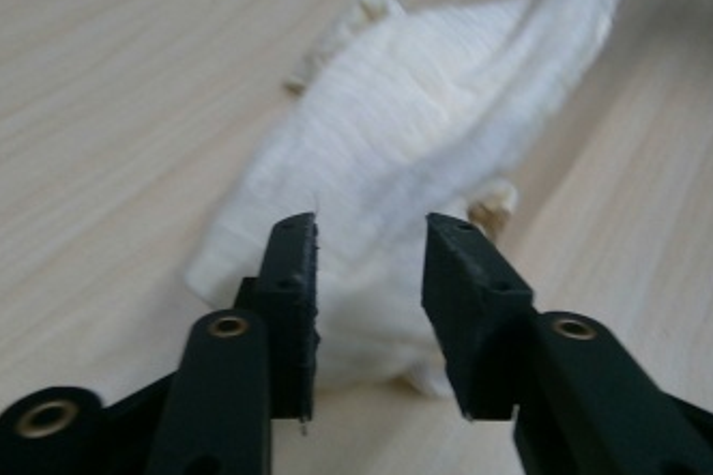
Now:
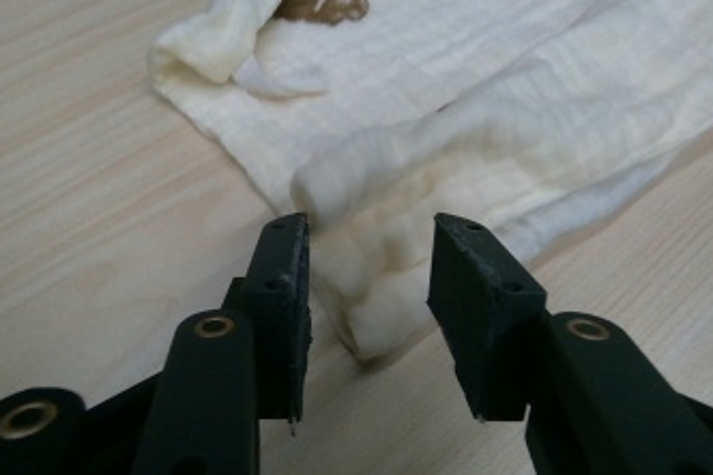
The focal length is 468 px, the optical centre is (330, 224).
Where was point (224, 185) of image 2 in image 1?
[93, 314]
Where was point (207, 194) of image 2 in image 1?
[77, 325]
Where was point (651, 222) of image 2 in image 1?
hidden
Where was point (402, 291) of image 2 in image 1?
hidden
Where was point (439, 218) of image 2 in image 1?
on the gripper
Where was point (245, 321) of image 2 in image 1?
on the gripper
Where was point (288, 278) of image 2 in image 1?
on the gripper
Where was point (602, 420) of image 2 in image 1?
on the gripper
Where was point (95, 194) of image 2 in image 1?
out of view
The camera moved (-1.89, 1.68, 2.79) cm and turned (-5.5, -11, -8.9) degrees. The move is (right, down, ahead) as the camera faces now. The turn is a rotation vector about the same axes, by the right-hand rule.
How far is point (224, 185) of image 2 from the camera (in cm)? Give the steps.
In image 1: (93, 314)
Lens distortion: small
Without the rotation = (93, 314) rotated by (5.5, 11, 8.9) degrees = (192, 235)
Disparity in y = 235 - 185 = 50 px
Pixels from centre = 235 - 224 = 11 px
Depth = (focal length * move down - pixels from centre * move ahead) / disparity = (468 * 1.68 - 11 * 2.79) / 50 = (786.24 - 30.69) / 50 = 755.55 / 50 = 15.1 cm
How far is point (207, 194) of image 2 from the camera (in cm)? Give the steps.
In image 1: (77, 325)
Lens distortion: small
Without the rotation = (77, 325) rotated by (5.5, 11, 8.9) degrees = (178, 243)
Disparity in y = 243 - 194 = 49 px
Pixels from centre = 243 - 224 = 19 px
Depth = (focal length * move down - pixels from centre * move ahead) / disparity = (468 * 1.68 - 19 * 2.79) / 49 = (786.24 - 53.01) / 49 = 733.23 / 49 = 15.0 cm
